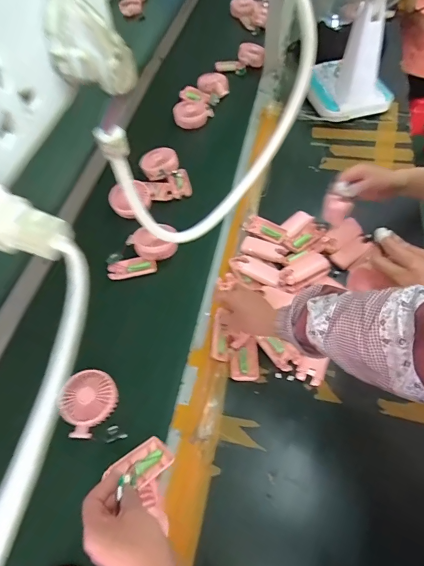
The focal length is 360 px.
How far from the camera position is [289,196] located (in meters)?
1.026

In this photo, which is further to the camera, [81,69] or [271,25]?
[271,25]

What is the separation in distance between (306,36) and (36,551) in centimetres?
118.9

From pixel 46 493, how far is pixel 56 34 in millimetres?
1147

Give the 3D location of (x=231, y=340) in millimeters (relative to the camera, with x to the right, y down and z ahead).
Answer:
(37, 107, 671)

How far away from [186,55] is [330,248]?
128.8cm

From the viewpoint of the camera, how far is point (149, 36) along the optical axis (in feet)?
5.544

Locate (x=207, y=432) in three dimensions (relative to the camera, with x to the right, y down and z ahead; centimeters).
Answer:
(-0.8, 25.1, 61.2)

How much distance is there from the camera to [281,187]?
1017 millimetres

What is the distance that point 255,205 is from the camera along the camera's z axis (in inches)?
36.61

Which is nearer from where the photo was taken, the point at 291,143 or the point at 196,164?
the point at 291,143

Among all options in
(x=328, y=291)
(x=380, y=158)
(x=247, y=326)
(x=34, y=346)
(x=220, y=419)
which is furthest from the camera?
(x=380, y=158)

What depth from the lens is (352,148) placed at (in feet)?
3.296

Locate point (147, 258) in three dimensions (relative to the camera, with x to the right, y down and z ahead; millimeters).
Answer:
(-139, -53, 787)

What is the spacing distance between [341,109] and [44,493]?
1.339m

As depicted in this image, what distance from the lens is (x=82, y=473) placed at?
3.454ft

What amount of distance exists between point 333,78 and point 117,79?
1146mm

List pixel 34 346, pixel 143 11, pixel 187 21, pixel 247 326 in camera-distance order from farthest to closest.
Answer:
1. pixel 143 11
2. pixel 187 21
3. pixel 34 346
4. pixel 247 326

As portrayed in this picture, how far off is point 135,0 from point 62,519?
6.600ft

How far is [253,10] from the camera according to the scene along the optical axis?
4.867 ft

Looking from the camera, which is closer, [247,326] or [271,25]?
[247,326]

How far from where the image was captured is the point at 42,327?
2.867 feet

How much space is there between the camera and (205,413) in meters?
0.627
